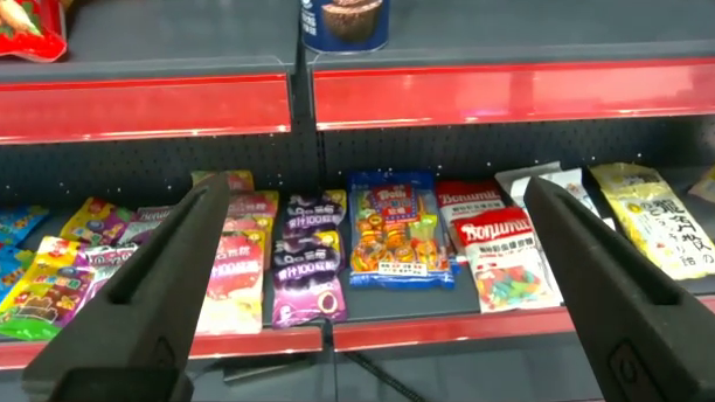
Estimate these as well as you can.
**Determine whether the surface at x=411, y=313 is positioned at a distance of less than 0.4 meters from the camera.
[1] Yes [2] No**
2

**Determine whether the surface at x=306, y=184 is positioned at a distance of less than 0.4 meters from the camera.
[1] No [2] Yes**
1

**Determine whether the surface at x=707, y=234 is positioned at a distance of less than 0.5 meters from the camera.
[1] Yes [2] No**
2

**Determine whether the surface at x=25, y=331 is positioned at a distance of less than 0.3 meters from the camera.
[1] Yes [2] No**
2

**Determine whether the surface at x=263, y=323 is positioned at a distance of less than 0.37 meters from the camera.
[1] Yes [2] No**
2

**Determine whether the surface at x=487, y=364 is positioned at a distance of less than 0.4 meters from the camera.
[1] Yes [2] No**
2

